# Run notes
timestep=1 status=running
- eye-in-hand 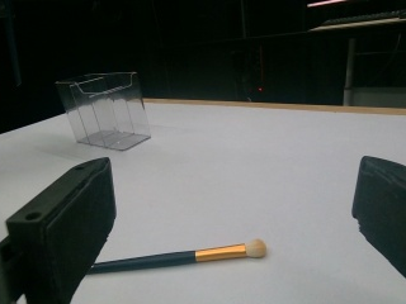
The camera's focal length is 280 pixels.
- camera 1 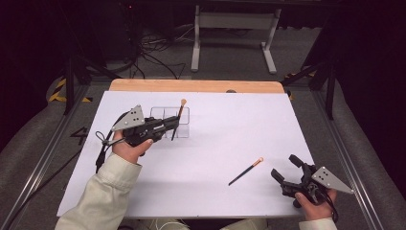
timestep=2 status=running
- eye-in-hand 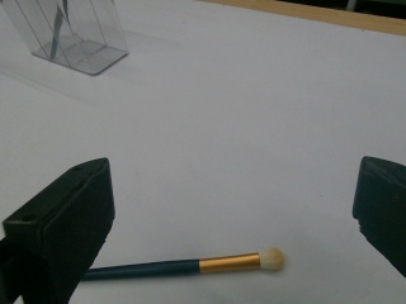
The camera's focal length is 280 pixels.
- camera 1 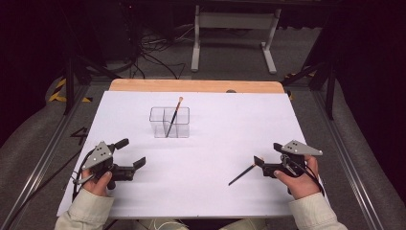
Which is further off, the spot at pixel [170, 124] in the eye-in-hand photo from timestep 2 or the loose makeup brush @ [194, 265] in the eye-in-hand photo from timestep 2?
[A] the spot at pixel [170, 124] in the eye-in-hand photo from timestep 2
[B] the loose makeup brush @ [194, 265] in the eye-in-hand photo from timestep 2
A
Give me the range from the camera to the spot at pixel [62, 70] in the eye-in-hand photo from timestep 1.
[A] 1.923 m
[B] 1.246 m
B
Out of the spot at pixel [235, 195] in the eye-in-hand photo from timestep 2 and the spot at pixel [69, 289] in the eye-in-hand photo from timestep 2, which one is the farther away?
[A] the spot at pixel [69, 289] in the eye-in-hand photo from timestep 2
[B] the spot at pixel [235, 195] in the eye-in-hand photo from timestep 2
B
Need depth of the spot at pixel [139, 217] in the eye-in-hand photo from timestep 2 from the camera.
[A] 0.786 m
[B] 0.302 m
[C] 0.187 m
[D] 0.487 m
C
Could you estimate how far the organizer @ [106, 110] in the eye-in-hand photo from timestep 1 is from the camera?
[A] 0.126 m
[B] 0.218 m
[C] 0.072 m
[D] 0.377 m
D
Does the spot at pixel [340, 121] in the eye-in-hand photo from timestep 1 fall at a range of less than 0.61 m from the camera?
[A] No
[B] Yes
B
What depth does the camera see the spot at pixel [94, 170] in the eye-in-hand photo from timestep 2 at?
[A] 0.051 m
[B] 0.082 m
B
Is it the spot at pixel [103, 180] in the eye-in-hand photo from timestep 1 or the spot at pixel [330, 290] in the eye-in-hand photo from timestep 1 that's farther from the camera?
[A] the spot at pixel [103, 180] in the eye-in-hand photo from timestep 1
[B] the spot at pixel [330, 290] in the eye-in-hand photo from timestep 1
B
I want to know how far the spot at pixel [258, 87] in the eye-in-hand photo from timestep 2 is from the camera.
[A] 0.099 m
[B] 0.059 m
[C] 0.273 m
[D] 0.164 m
C
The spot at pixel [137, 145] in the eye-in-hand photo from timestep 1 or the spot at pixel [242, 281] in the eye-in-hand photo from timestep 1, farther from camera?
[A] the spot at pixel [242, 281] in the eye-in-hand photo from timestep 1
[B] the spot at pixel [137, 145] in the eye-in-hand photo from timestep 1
B
